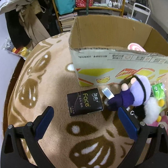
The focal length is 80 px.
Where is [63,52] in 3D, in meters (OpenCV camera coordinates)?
(-0.064, -0.101, 0.235)

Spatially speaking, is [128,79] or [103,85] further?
[103,85]

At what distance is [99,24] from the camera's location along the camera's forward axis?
0.539 feet

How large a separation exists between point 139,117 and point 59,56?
0.896 ft

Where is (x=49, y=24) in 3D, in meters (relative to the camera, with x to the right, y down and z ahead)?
(-0.409, -0.691, 0.670)

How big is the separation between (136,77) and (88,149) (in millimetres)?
174

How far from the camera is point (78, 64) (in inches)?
4.29

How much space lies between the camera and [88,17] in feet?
0.482

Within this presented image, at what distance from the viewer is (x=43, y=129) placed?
7.0 cm

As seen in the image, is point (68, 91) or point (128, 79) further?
point (68, 91)

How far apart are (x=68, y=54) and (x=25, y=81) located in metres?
0.165

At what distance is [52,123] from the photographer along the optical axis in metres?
0.155

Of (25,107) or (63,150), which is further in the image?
(25,107)

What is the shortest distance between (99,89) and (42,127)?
139mm

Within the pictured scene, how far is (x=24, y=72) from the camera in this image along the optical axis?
253 mm

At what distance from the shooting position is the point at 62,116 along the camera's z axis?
159mm

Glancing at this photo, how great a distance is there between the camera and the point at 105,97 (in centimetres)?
17.0

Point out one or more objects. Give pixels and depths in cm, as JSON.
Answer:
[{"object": "black tissue pack", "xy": [84, 102], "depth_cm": 14.5}, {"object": "open cardboard box", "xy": [112, 62], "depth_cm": 10.3}, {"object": "white fluffy plush", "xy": [150, 111], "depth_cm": 11.0}, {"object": "small silver packet", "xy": [107, 93], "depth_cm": 13.2}, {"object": "purple plush doll", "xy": [136, 94], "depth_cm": 11.9}]
